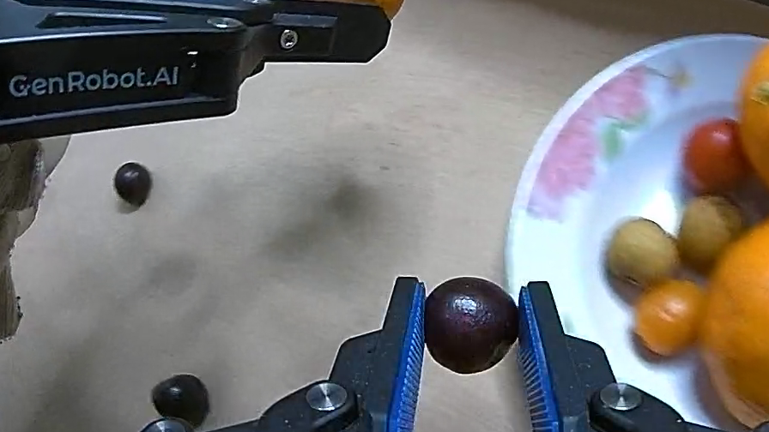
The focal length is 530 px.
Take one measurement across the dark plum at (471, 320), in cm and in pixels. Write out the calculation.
True size: about 2.3 cm
Endpoints: (471, 277), (471, 373)
Size in the image = 373 - 277 = 96 px
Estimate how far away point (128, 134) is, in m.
0.30
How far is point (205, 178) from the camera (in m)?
0.27
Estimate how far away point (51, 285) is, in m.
0.27
